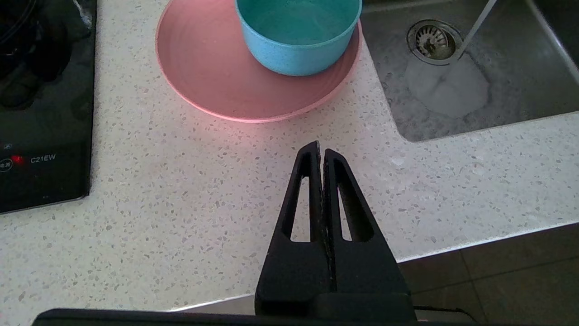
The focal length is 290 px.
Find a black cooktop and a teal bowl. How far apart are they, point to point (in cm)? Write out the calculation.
Black cooktop: pixel (47, 26), depth: about 32.9 cm
Teal bowl: pixel (298, 31), depth: about 30.8 cm
Offset in the image plane: about 28.7 cm
Depth offset = 32.9 - 30.8 = 2.1 cm
Distance = sqrt(offset in the image plane^2 + depth offset^2) = sqrt(28.7^2 + 2.1^2) = 28.8 cm
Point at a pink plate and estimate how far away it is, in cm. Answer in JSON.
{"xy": [214, 73], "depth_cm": 29.4}
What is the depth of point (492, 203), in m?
0.26
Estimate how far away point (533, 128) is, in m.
0.29
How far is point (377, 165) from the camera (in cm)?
27.4
